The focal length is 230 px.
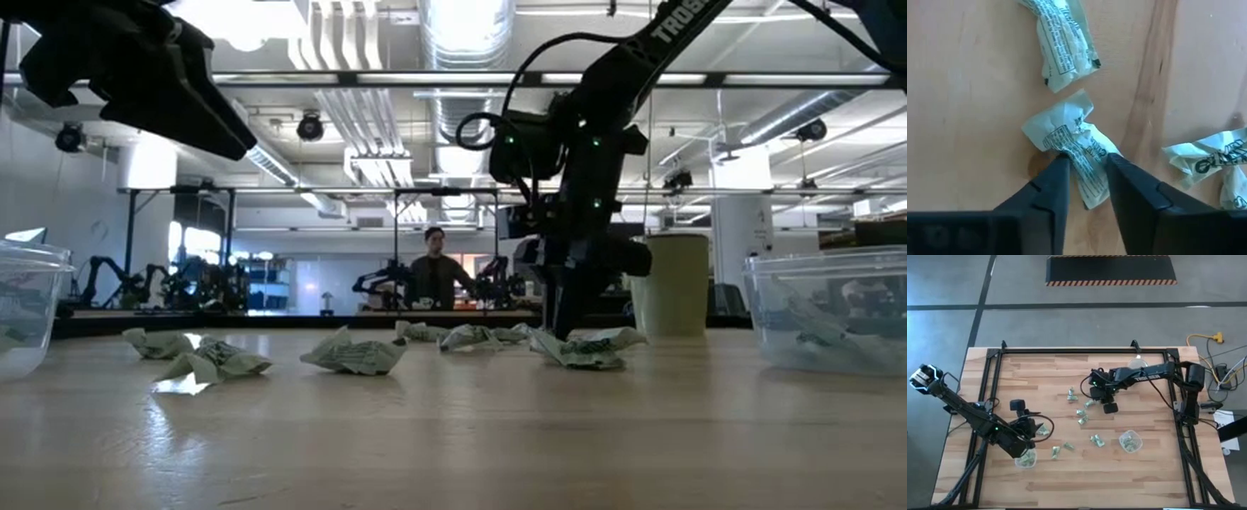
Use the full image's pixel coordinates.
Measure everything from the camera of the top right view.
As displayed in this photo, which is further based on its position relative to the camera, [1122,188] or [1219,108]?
[1219,108]

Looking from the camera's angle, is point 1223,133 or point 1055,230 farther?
point 1223,133

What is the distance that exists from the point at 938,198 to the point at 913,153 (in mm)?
23

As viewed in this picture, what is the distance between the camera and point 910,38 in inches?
3.64

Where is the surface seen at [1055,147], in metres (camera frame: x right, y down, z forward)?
(-0.009, 0.009, 0.100)

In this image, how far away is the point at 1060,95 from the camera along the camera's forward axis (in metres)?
0.10

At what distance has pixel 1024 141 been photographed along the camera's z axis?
10.5cm

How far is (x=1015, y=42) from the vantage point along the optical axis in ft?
0.32

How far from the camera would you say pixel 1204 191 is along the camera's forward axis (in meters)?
0.12

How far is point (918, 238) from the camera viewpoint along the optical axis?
0.113 feet

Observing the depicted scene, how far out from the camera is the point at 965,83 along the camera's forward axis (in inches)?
3.85

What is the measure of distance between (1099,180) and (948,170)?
68 millimetres

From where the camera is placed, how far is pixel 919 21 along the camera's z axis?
0.09m

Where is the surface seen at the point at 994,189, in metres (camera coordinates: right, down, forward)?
(-0.038, 0.029, 0.106)

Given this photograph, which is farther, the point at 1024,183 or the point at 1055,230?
the point at 1024,183

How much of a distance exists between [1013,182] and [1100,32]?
0.08 meters
